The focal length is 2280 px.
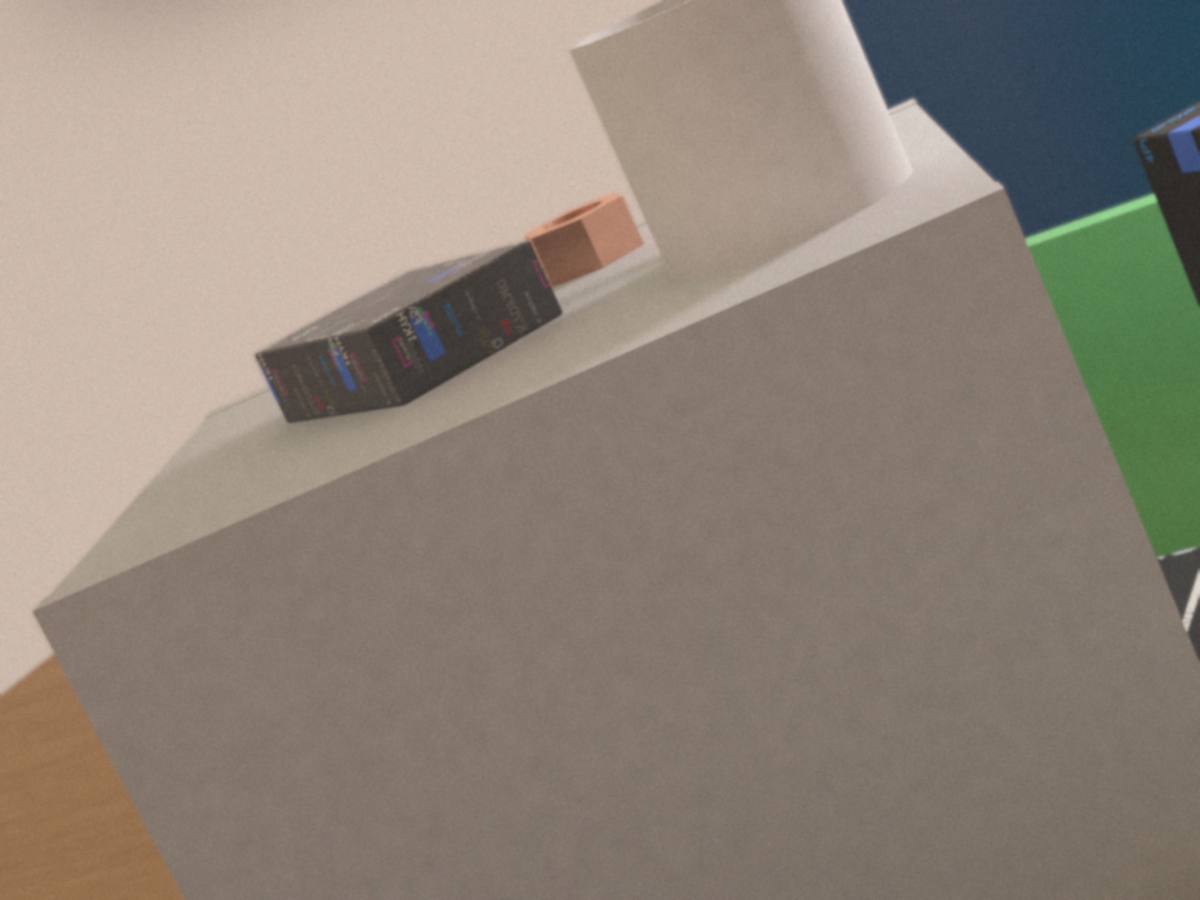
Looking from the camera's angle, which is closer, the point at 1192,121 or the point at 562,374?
the point at 562,374

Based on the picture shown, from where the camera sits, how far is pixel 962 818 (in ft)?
2.300

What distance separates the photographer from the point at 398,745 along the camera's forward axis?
0.702 metres

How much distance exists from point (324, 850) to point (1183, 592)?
0.431 metres

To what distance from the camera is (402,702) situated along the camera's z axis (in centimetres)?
69.8

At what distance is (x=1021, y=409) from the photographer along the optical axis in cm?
66.9

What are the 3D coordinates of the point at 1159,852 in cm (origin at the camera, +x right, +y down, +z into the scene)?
(17.2, 12.4, 70.1)

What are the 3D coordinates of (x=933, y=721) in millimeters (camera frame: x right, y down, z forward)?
(102, 83, 694)

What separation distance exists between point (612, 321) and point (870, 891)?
0.197 metres

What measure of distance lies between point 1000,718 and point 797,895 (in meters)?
0.085

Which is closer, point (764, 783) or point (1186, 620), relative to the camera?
point (764, 783)

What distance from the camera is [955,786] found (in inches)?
27.50

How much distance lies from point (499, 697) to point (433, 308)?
5.58 inches

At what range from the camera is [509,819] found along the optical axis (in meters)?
0.707

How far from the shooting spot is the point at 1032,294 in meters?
0.661

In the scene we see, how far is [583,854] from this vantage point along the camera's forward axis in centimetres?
70.9
